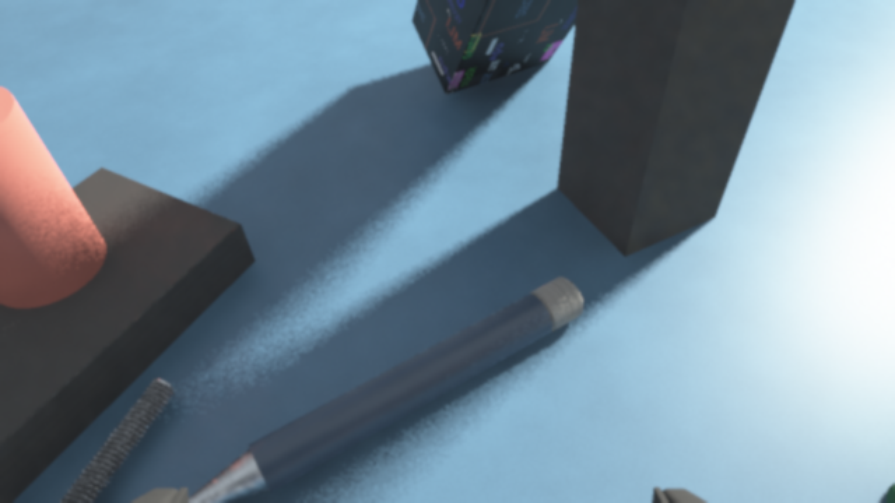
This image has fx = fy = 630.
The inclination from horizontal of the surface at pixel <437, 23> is 90°.
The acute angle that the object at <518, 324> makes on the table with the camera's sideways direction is 32°.
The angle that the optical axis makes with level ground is 46°.
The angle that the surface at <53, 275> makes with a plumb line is 0°.
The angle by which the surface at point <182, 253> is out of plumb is 90°.
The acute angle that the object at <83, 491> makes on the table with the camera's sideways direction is 70°.
